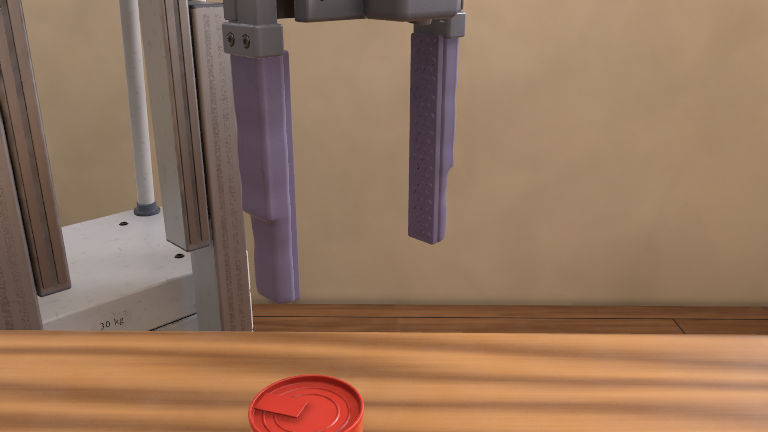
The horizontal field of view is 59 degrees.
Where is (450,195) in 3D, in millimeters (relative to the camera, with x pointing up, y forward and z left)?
(66, 2174, -214)

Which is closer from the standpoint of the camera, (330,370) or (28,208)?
(330,370)

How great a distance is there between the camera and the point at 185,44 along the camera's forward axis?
877 mm

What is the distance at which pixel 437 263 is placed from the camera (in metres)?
2.258

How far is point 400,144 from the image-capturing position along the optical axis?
211.7 centimetres

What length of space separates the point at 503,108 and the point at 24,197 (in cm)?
153.9

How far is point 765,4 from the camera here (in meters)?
1.962

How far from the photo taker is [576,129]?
6.875ft

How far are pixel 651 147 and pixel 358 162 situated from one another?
919mm

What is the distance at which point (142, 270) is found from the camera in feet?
3.632

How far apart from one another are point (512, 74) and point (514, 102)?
0.281 feet

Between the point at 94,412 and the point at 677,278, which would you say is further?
the point at 677,278

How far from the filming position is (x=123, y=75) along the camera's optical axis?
205.1 centimetres

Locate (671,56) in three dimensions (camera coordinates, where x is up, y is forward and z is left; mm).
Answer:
(476, 2016, -858)

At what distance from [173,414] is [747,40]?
2.053m

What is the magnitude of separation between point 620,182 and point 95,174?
167.6cm

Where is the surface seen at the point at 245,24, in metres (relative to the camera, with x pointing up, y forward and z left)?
(0.066, 0.234, 0.048)

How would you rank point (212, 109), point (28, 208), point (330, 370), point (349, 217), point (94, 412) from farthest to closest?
point (349, 217)
point (212, 109)
point (28, 208)
point (330, 370)
point (94, 412)

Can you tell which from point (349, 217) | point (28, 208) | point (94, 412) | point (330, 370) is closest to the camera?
point (94, 412)

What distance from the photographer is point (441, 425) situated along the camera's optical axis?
18.96 inches

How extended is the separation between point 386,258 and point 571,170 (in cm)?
66.1

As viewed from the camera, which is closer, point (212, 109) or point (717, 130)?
point (212, 109)

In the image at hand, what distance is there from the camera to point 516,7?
197.2cm
